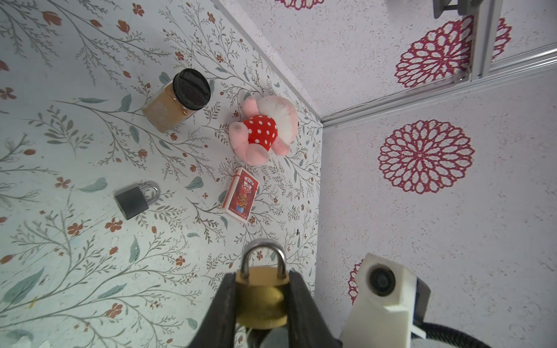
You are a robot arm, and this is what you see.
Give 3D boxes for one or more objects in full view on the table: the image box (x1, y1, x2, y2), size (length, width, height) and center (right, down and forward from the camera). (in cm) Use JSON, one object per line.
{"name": "jar with black lid", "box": [142, 68, 211, 133], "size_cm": [4.5, 4.0, 10.6], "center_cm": [-14.2, -8.6, 25.1]}

